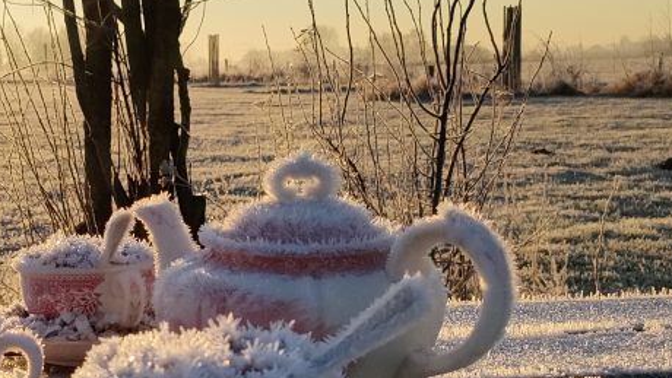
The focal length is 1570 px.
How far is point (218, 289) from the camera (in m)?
0.820
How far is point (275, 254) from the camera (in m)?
0.811
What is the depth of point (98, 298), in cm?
105.2
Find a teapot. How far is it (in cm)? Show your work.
Position in the image: (326, 275)
Opposite edges: (138, 216), (507, 315)
Apparent size = sqrt((507 - 138)^2 + (315 - 216)^2) = 382 px
Physical size: about 19.8 cm
Distance = focal length * physical size / apparent size = 1570 * 19.8 / 382 = 81.4 cm
